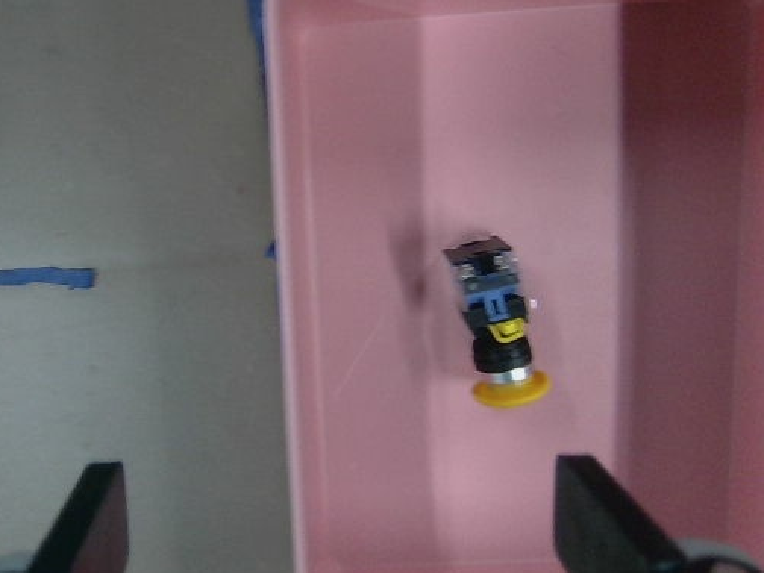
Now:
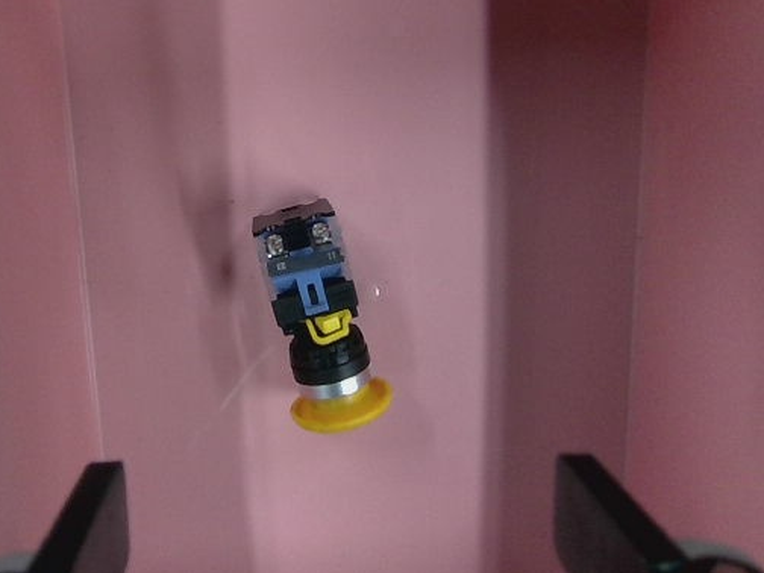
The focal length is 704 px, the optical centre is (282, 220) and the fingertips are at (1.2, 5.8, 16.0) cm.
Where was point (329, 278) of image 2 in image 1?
[507, 295]
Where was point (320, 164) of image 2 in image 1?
[492, 211]
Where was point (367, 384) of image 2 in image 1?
[532, 374]
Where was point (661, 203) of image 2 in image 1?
[758, 243]
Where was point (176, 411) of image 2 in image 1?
[379, 394]
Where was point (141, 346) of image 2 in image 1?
[354, 345]
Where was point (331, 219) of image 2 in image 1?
[508, 252]
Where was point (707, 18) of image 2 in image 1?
out of view
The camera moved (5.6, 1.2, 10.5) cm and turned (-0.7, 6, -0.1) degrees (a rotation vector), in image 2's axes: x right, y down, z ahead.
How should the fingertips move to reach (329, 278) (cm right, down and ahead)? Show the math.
In image 1: (507, 295)
Lens distortion: small
With the camera's turn undone = (507, 295) rotated by (0.7, -6, 0.1) degrees = (428, 285)
Parallax in x = 428 − 329 = 99 px
Pixels from centre = 428 − 282 = 146 px
Depth = (focal length × move right − pixels from centre × move ahead) ÷ parallax = (704 × 5.6 − 146 × 10.5) ÷ 99 = (3942.4 − 1533) ÷ 99 = 2409.4 ÷ 99 = 24.3 cm
Right of the camera = (x − centre x) × depth ÷ focal length = (329 − 282) × 24.3 ÷ 704 = 1.6 cm
Down from the camera = (y − centre y) × depth ÷ focal length = (278 − 220) × 24.3 ÷ 704 = 2.0 cm
Offset = (right, down, depth) − fingertips = (1.6, 2.0, 24.3) − (1.2, 5.8, 16.0) = (0.4, -3.8, 8.3) cm
Would the fingertips close on that exact spot? no
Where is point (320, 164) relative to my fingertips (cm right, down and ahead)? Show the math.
In image 1: (492, 211)
Lens distortion: small
With the camera's turn undone = (492, 211) rotated by (0.7, -6, 0.1) degrees = (414, 203)
Parallax in x = 414 − 320 = 94 px
Pixels from centre = 414 − 282 = 132 px
Depth = (focal length × move right − pixels from centre × move ahead) ÷ parallax = (704 × 5.6 − 132 × 10.5) ÷ 94 = (3942.4 − 1386) ÷ 94 = 2556.4 ÷ 94 = 27.2 cm
Right of the camera = (x − centre x) × depth ÷ focal length = (320 − 282) × 27.2 ÷ 704 = 1.5 cm
Down from the camera = (y − centre y) × depth ÷ focal length = (164 − 220) × 27.2 ÷ 704 = -2.2 cm
Offset = (right, down, depth) − fingertips = (1.5, -2.2, 27.2) − (1.2, 5.8, 16.0) = (0.3, -8.0, 11.2) cm
Would the fingertips close on that exact spot? no
